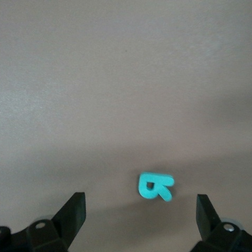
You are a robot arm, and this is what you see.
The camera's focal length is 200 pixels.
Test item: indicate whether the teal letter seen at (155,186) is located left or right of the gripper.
right
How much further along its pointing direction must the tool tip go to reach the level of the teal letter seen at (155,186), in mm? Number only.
38
